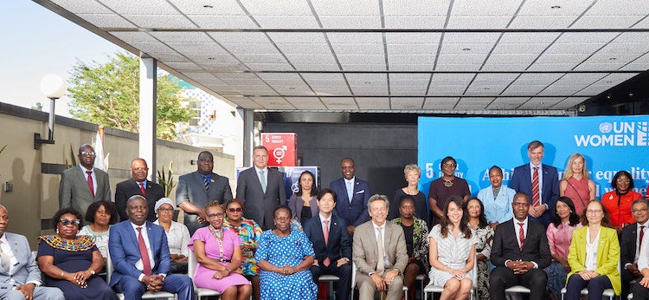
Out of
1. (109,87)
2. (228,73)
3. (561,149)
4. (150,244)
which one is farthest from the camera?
(109,87)

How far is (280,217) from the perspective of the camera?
237 inches

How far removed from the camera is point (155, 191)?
24.0 ft

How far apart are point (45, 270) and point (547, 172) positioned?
4.89m

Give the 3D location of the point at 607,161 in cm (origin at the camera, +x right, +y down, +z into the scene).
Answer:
(321, 13, 812)

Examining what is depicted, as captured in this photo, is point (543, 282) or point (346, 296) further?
point (346, 296)

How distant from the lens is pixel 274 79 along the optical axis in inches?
438

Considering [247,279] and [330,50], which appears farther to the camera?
[330,50]

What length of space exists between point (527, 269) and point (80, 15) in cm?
478

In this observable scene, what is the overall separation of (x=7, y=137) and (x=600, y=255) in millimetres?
6417

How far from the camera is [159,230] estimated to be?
5.84 m

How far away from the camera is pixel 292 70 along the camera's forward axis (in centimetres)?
1034

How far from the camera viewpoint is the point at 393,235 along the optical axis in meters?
6.20

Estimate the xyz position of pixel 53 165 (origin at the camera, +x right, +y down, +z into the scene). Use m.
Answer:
(-3.43, 0.20, 9.60)

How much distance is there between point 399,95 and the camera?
13073mm

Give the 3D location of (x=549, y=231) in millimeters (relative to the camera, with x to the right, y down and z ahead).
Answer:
(2041, 734, 6515)

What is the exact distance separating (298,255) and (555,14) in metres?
3.23

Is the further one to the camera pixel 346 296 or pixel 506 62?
pixel 506 62

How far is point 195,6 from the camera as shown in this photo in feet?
22.0

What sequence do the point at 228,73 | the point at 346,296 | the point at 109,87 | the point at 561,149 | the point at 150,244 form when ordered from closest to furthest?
1. the point at 150,244
2. the point at 346,296
3. the point at 561,149
4. the point at 228,73
5. the point at 109,87

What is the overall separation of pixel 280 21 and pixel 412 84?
15.5 ft

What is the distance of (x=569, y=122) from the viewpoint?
8.23 meters

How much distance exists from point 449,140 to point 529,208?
1807mm
